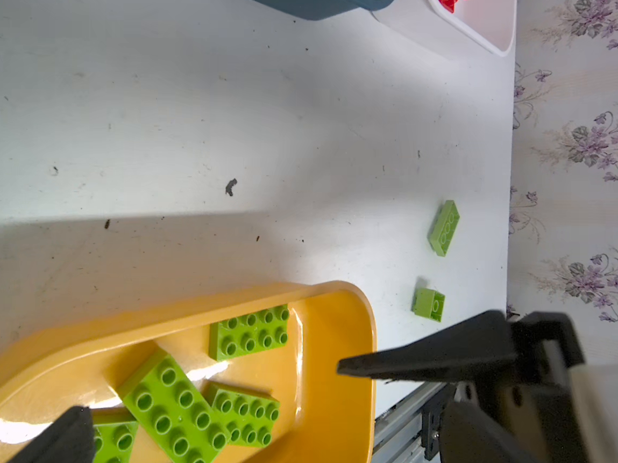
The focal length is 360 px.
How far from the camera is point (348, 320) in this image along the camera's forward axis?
0.896 feet

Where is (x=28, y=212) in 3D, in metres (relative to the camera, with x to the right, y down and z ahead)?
(-0.136, -0.009, 0.161)

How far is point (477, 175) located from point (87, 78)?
0.541 meters

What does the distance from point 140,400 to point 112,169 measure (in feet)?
0.382

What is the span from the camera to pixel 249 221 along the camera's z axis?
0.854 feet

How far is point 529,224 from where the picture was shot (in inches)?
30.33

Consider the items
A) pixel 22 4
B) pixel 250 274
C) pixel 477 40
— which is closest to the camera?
pixel 22 4

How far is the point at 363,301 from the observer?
0.257 metres

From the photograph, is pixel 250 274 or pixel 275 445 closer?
pixel 250 274

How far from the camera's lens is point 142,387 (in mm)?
183

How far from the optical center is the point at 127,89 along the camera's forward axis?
19.0cm

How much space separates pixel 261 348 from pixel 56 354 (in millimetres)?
158

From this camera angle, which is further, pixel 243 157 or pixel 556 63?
pixel 556 63

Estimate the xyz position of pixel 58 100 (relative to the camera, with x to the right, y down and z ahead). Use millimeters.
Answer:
(-125, -61, 166)

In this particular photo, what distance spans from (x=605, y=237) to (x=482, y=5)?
18.56 inches

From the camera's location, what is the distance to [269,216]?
274mm

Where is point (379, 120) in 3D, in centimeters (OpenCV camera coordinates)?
(6.9, -10.6, 37.3)

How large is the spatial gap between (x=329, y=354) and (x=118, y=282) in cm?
16.7

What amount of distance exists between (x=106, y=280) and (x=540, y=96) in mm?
819

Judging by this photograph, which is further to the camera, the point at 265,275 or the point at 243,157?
the point at 265,275

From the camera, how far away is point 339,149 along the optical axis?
1.082 ft

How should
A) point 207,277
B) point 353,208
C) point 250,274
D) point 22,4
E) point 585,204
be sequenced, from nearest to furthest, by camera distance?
point 22,4, point 207,277, point 250,274, point 353,208, point 585,204

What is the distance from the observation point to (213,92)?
0.755 feet
